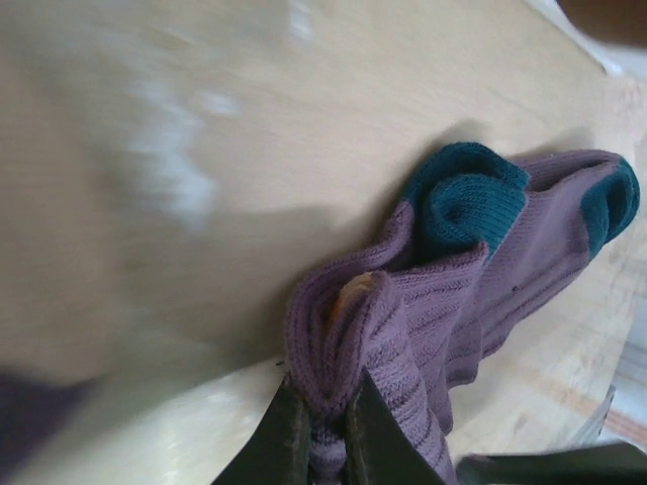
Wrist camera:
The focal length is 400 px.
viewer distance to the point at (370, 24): 9.5 cm
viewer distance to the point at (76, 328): 7.1 cm
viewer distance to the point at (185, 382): 9.0 cm
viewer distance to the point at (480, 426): 23.0 cm
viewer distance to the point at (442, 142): 12.7 cm
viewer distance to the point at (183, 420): 9.3 cm
